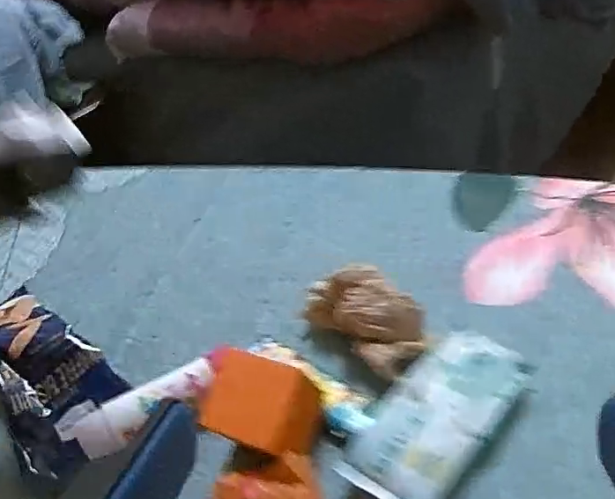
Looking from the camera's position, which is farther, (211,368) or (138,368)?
(138,368)

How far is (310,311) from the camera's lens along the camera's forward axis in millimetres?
267

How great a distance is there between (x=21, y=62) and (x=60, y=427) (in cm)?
65.4

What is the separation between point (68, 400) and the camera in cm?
24.1

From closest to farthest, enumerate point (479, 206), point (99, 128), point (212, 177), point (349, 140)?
point (479, 206) → point (212, 177) → point (349, 140) → point (99, 128)

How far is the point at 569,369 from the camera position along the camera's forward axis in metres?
0.233

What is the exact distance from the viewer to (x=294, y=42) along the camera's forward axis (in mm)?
587

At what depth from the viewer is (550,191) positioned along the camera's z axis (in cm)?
35.2

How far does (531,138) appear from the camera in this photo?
0.887m

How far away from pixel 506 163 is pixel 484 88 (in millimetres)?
253

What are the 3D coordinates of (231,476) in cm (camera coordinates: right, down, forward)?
(-3.2, 8.7, 19.5)

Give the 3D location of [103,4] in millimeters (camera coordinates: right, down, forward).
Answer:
(-366, -413, 821)

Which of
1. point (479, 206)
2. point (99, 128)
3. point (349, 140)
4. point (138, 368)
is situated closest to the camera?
point (138, 368)

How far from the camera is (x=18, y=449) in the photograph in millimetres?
223

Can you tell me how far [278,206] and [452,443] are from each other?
221 millimetres

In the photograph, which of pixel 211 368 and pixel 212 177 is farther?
pixel 212 177

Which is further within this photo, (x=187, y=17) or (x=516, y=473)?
(x=187, y=17)

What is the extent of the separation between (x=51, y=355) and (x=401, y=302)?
17.7 centimetres

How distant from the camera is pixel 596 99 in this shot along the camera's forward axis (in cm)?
164.7

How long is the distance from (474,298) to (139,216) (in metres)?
0.248

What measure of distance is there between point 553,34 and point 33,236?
33.53 inches

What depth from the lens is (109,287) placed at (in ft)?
1.082

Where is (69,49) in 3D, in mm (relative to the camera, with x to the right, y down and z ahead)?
(-421, -335, 823)
